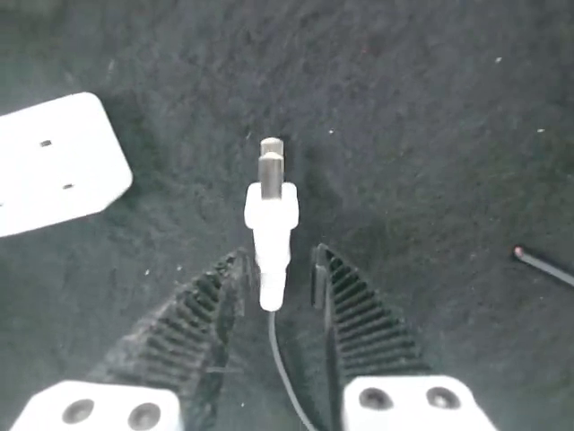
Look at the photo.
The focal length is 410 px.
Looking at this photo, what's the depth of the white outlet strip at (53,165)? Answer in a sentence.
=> That's 109 millimeters.
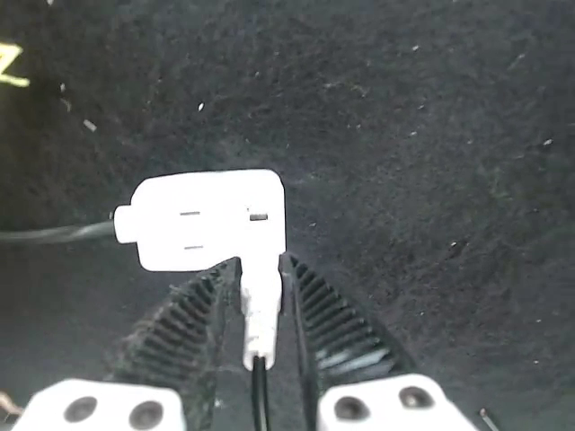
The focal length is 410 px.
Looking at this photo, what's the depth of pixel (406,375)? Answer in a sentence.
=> That's 81 millimeters.
